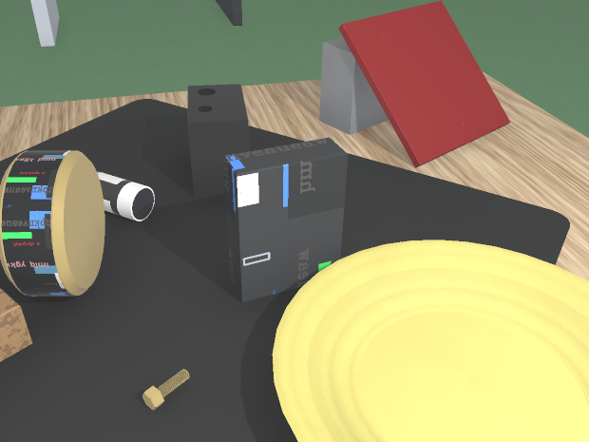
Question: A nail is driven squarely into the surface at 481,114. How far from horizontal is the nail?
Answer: approximately 47 degrees

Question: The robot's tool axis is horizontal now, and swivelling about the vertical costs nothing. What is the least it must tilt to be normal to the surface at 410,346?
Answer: approximately 90 degrees

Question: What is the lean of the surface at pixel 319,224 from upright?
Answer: approximately 0 degrees

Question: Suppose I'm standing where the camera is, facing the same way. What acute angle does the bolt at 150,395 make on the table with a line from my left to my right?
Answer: approximately 49 degrees

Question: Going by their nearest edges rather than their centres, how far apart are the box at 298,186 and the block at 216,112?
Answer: approximately 9.6cm

